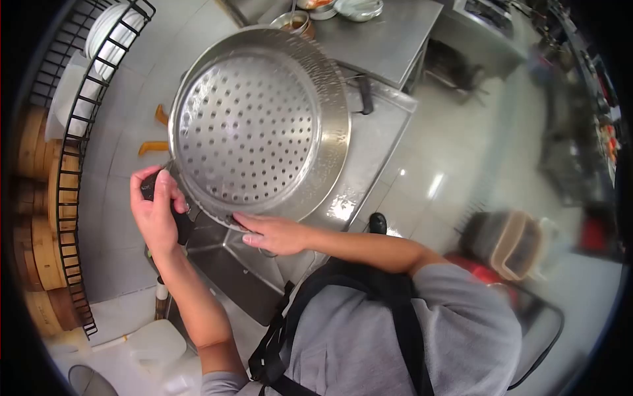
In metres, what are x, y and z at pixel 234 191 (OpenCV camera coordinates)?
(-0.199, -0.008, 0.442)

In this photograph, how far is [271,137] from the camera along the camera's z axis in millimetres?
474

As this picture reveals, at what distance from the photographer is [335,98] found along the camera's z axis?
0.48 metres

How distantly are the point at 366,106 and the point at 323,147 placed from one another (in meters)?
0.17

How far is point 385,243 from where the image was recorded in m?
0.35

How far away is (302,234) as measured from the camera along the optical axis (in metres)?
0.35

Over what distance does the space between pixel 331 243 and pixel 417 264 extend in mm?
165

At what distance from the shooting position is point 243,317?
606 mm

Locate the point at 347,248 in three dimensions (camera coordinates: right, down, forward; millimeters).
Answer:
(47, 94, 352)

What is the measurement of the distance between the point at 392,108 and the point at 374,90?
0.08 metres

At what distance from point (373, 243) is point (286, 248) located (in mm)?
154

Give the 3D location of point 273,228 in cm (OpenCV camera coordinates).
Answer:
(-8.2, 5.7, 34.6)

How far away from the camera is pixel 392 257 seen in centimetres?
33.9

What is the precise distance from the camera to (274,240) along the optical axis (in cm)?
33.5

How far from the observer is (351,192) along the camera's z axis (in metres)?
0.56

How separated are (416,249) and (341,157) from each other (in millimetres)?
299

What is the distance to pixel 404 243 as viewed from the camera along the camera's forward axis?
0.34 metres
